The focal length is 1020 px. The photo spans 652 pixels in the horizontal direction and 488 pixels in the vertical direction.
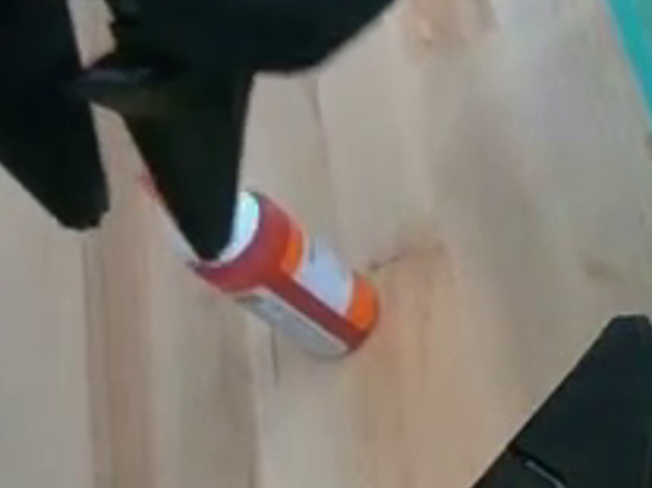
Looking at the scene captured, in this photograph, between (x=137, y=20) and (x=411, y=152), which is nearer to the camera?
(x=137, y=20)

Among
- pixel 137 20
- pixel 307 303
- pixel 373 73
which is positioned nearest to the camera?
pixel 137 20

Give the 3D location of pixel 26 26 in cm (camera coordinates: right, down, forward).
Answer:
(-7.5, -5.7, 29.2)

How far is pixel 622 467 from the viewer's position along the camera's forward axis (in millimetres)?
70

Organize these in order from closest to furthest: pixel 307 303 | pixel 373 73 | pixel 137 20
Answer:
1. pixel 137 20
2. pixel 307 303
3. pixel 373 73

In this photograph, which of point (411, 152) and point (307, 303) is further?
point (411, 152)

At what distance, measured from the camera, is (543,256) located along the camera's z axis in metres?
0.385

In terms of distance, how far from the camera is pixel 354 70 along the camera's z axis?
47.1 centimetres

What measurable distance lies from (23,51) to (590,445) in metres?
0.248

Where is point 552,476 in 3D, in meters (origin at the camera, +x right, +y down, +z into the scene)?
(0.015, 0.016, 0.069)

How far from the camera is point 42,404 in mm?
473

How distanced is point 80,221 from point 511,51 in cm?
20.0

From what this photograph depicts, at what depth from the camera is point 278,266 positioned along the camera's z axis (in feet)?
1.167

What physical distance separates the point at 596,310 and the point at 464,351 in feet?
0.172

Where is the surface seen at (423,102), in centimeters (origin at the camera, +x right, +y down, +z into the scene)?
(4.3, -6.1, 44.5)

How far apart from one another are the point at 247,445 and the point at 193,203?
15.6cm

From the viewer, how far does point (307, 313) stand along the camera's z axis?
1.250 feet

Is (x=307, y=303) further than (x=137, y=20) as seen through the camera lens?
Yes

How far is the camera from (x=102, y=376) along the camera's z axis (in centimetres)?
46.5

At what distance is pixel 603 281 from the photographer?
1.207ft

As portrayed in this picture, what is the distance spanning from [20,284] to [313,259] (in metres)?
0.193

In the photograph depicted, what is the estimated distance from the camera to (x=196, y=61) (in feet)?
0.730

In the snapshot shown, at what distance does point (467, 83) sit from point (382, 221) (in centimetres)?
7.0
